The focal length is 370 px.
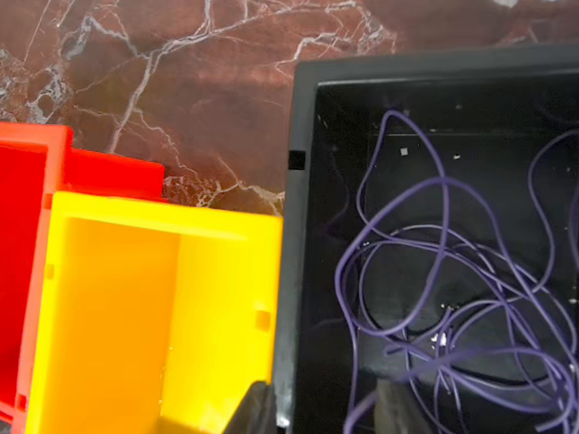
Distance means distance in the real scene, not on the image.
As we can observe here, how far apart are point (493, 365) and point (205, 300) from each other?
0.16 metres

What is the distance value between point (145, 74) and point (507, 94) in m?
0.24

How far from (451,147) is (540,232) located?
0.05 m

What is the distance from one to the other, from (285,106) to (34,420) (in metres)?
0.19

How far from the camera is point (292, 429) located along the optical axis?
0.446 ft

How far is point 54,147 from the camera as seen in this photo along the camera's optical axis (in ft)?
0.63

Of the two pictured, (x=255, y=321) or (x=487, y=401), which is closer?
(x=255, y=321)

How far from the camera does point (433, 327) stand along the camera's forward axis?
0.604 feet

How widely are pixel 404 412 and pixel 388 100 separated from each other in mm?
98

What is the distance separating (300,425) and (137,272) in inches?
5.16

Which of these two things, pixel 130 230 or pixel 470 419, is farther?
pixel 130 230

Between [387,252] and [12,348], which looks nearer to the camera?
[387,252]

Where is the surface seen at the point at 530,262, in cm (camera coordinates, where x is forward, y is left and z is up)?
(16.6, -11.2, -1.9)

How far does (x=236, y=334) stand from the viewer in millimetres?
235

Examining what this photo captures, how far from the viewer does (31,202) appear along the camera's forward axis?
29.1cm

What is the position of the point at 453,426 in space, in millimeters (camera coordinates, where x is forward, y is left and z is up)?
(181, -79, -93)

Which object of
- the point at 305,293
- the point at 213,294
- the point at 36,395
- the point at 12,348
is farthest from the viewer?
the point at 12,348

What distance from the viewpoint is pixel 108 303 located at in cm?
21.3

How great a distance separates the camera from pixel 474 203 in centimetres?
17.6

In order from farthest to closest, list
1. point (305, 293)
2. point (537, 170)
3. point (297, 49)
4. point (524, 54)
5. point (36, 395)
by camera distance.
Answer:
point (297, 49) > point (36, 395) > point (537, 170) > point (305, 293) > point (524, 54)

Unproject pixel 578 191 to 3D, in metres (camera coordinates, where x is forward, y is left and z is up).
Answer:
(0.148, -0.123, 0.010)

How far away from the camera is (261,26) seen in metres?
0.23

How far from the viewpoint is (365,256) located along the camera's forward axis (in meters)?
0.20
